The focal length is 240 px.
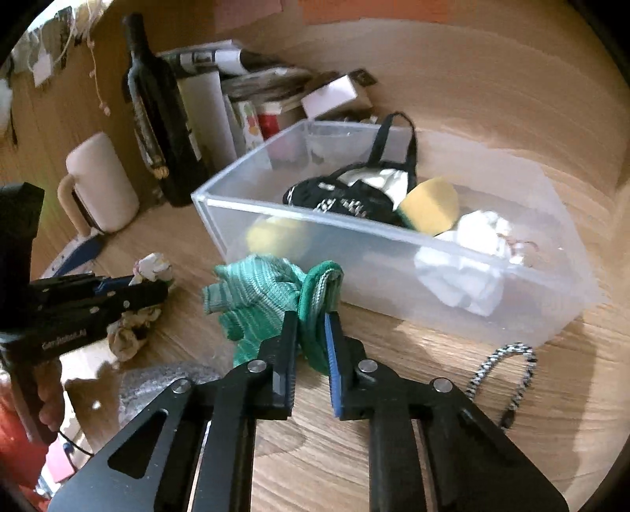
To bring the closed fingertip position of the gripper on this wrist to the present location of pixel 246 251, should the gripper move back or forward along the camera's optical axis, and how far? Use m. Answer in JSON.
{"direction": "forward", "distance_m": 0.032}

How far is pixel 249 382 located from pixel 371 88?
35.3 cm

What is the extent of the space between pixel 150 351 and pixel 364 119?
1.056 feet

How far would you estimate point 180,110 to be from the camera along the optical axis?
21.1 cm

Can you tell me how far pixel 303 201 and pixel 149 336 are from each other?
15.4 centimetres

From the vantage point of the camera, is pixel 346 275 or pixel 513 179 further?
pixel 513 179

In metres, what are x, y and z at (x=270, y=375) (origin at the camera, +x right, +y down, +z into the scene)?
(-0.014, 0.039, 0.075)

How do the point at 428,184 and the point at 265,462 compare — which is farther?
the point at 428,184

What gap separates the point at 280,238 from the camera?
136mm

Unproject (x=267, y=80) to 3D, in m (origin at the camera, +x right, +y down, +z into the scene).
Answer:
(-0.050, -0.200, 0.213)

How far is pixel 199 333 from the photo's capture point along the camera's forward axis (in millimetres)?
150

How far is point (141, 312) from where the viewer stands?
5.11 inches

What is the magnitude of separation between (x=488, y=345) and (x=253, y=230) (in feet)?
0.53

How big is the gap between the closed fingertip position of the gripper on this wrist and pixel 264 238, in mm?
60

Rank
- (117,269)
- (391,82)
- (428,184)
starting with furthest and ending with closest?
(391,82)
(117,269)
(428,184)

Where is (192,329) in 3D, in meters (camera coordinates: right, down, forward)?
(-0.084, 0.048, 0.153)

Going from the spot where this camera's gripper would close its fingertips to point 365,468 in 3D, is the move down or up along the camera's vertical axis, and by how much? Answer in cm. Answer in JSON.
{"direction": "down", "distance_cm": 6.2}

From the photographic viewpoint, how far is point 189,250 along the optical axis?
0.21 m

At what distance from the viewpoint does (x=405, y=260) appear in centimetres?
11.0

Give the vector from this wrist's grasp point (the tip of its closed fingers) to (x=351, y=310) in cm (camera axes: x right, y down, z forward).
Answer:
(2.4, -0.6, 2.1)

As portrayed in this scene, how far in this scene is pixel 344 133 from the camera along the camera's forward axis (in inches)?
8.51

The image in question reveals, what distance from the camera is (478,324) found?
4.39 inches

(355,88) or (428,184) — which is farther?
(355,88)

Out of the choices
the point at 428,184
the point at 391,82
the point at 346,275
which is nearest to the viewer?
the point at 346,275

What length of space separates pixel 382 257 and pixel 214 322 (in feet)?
0.39

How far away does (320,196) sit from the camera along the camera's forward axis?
0.16m

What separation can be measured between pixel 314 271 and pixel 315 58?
1.077 ft
